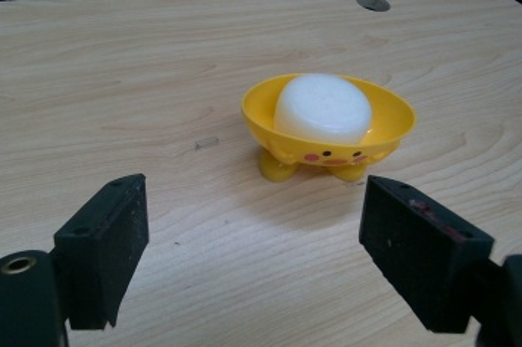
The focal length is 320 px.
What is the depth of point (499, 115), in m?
0.330
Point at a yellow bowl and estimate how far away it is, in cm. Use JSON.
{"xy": [288, 150], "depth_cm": 21.5}
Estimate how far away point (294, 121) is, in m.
0.213
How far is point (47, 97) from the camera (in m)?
0.285
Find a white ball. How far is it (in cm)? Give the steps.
Position in the image: (324, 106)
Endpoints: (279, 99), (370, 117)
Apparent size = sqrt((370 - 279)^2 + (117 - 99)^2) = 93 px
Physical size ≈ 6.2 cm
Depth = focal length * physical size / apparent size = 320 * 6.2 / 93 = 21.3 cm
